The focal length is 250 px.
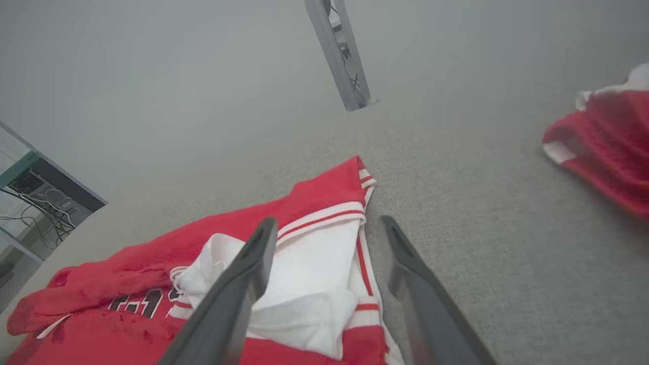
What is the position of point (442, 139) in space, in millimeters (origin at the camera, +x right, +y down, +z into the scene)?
(112, -59, 234)

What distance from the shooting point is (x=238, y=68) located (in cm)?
60.9

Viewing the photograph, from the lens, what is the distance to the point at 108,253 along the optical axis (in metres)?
0.371

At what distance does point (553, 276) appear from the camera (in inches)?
5.04

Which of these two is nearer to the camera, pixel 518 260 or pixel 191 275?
pixel 518 260

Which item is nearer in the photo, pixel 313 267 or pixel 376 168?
pixel 313 267

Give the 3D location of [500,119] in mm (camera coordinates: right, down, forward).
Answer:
(161, -74, 222)

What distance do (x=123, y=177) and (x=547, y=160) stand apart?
110.1cm

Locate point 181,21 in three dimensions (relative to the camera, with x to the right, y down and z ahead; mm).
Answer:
(-316, -404, 545)

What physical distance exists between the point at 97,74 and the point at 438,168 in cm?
85.9

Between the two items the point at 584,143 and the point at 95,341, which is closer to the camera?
the point at 584,143

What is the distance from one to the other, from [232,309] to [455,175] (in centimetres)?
19.2

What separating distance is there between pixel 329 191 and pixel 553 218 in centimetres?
14.7

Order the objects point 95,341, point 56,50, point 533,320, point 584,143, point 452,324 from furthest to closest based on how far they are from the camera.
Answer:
1. point 56,50
2. point 95,341
3. point 584,143
4. point 533,320
5. point 452,324

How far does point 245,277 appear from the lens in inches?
3.05

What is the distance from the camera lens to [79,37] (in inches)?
22.43

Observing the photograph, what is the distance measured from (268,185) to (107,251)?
0.293 m

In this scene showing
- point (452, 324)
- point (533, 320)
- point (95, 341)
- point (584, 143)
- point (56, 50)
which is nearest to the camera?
point (452, 324)

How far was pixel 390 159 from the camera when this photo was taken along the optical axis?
0.243 metres

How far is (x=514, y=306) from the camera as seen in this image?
0.127 metres

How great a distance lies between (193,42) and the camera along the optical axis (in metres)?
0.575

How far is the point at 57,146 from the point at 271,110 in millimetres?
735

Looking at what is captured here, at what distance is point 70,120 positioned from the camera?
719 millimetres
